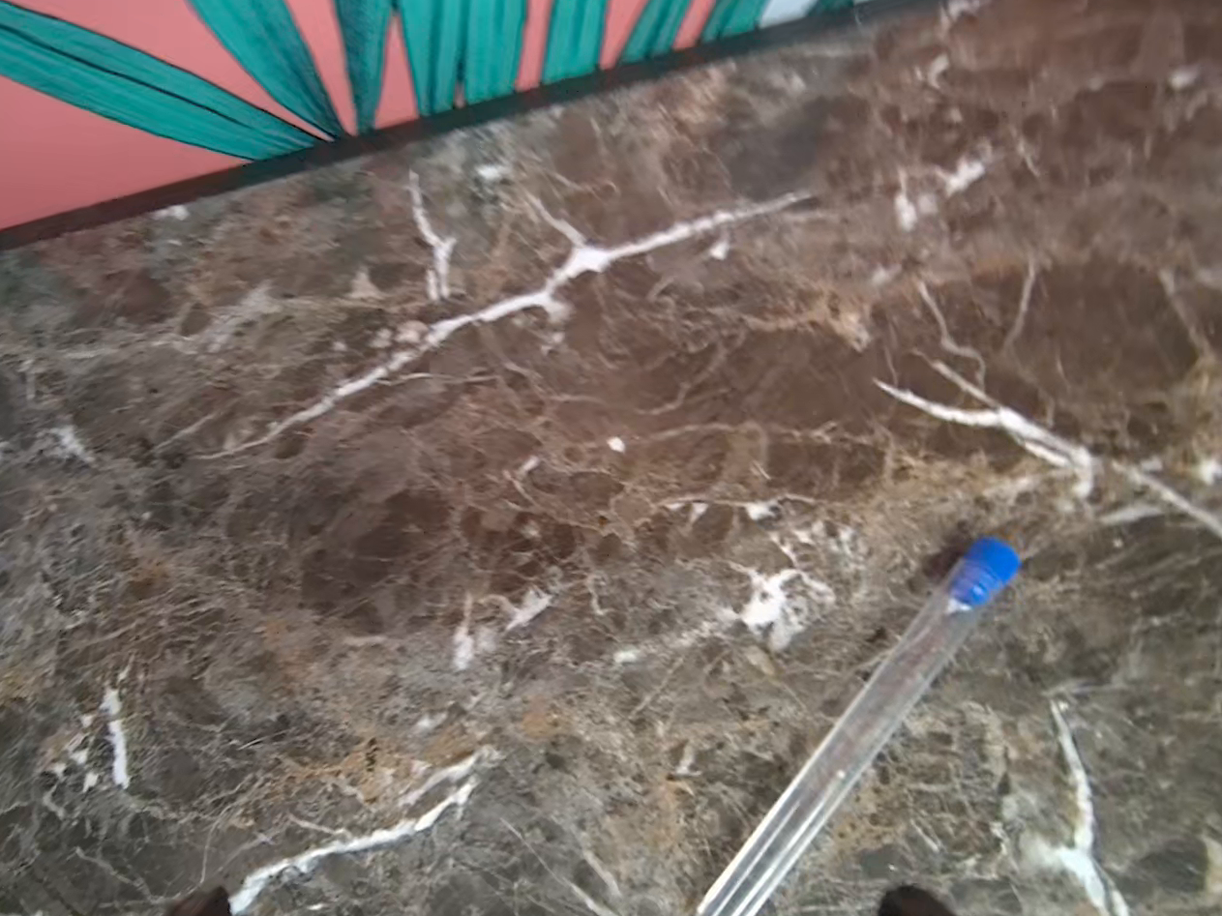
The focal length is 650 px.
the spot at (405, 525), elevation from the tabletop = 0.0cm.
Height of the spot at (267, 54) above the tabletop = 3.1cm.
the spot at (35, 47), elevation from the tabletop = 6.2cm.
